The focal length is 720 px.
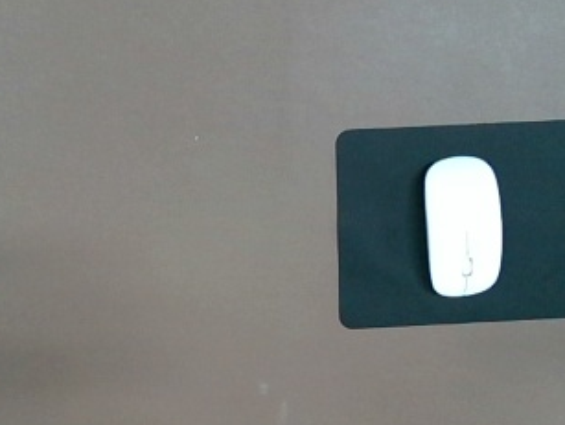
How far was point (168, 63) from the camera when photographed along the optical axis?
54.7cm

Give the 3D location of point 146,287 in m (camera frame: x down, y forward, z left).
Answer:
(0.061, 0.568, 0.111)

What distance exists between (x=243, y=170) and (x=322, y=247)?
8.9 centimetres

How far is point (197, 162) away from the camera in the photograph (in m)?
0.559

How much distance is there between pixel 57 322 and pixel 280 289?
183 mm

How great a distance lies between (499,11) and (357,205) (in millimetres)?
182

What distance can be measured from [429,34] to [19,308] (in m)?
0.389

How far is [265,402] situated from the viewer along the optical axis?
0.591 meters

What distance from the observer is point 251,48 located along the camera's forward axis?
0.553m

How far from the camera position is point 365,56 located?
563mm

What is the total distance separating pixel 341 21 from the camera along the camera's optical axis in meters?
0.558

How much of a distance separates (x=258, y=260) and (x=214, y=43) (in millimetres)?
173

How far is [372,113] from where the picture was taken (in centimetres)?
56.9

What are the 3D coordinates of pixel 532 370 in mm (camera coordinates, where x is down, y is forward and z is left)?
(134, 612, -208)

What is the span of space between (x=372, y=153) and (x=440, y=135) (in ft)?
0.181

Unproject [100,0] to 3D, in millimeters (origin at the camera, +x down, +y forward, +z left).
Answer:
(-160, 536, 138)

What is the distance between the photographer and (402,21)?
562 mm

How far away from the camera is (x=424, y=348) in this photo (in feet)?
1.966
